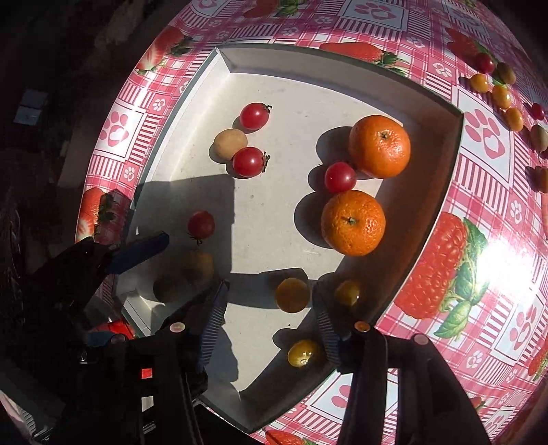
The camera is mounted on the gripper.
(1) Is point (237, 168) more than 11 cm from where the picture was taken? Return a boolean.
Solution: true
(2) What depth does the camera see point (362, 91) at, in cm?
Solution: 12.0 cm
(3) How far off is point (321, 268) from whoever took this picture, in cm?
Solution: 13.8 cm
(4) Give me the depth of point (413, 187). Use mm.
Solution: 114 mm
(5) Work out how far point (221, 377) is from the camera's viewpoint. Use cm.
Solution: 17.1 cm
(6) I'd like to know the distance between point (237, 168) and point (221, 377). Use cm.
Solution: 19.3 cm
